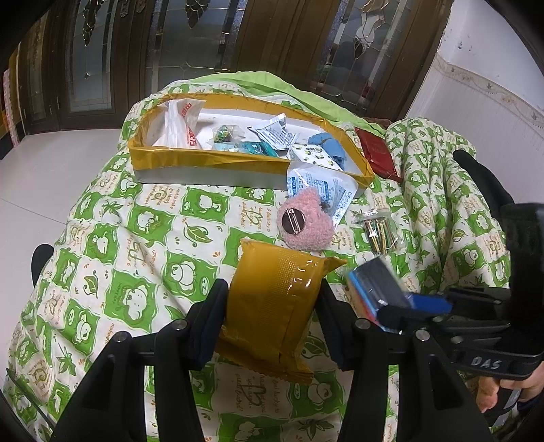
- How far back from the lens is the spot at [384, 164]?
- about 34.9 cm
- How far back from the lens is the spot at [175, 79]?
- about 85.3 cm
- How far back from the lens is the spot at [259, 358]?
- about 9.4 cm
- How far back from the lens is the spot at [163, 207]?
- about 17.9 cm
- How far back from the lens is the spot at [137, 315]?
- about 11.6 cm
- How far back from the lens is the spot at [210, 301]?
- about 9.5 cm
